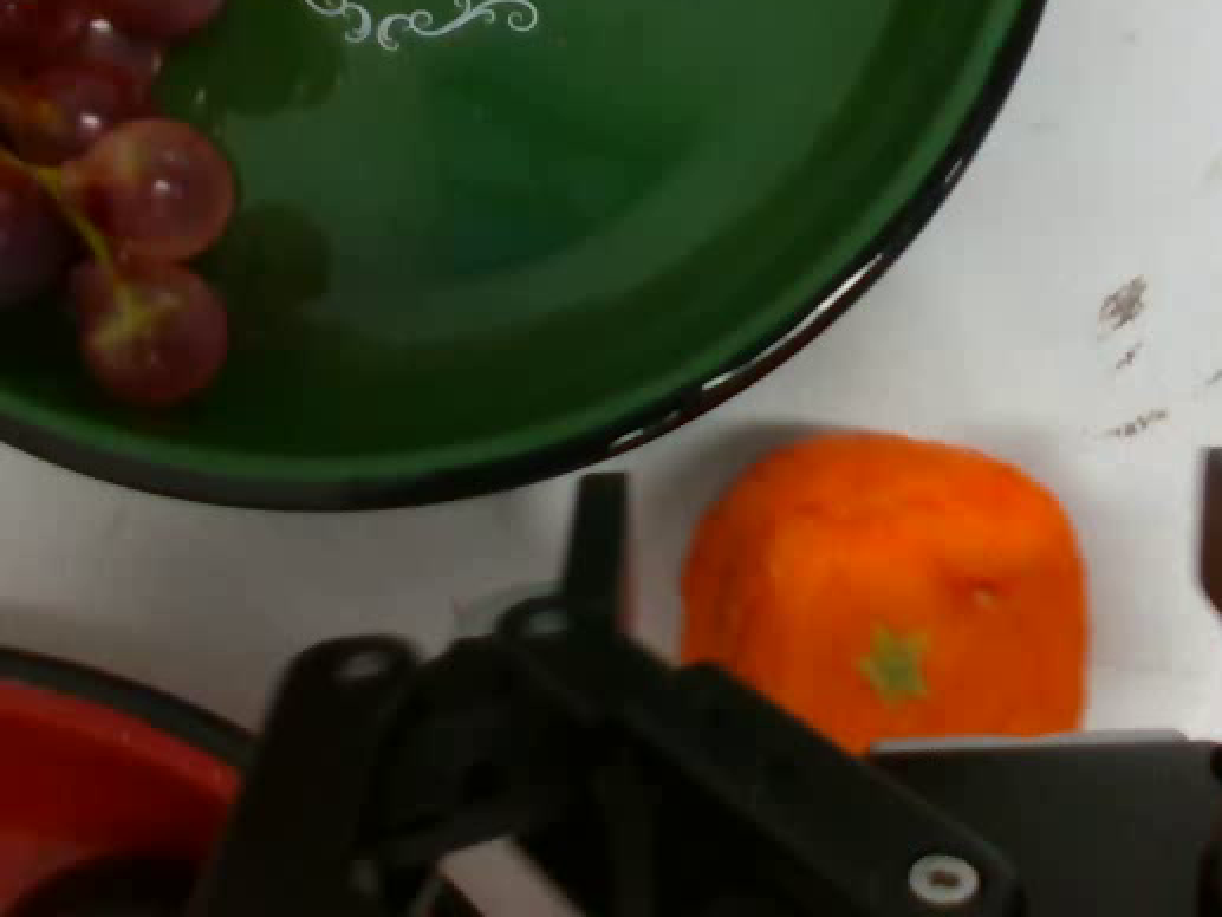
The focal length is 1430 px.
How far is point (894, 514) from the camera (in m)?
0.206
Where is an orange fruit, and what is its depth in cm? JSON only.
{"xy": [882, 580], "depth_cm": 20.2}
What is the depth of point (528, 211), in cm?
23.7
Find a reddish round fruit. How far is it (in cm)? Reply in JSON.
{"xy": [152, 324], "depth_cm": 20.4}
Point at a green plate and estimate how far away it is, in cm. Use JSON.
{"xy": [589, 79], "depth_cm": 24.0}
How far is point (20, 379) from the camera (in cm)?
20.6
